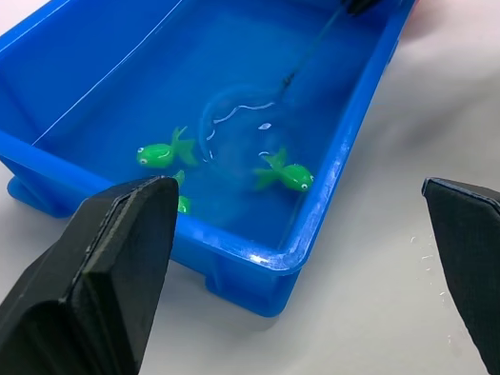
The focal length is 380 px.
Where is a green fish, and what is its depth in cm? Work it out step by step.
Pixel: (155, 156)
Endpoints: (137, 150), (193, 145)
Span in the image = √((193 - 137)² + (150 - 145)²) = 56 px
Real span ≈ 3.4 cm
Distance = focal length · real span / span in the image = 380 · 3.4 / 56 = 23.1 cm
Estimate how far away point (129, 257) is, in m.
0.06
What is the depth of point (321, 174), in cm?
17.5
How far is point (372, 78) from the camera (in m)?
0.21
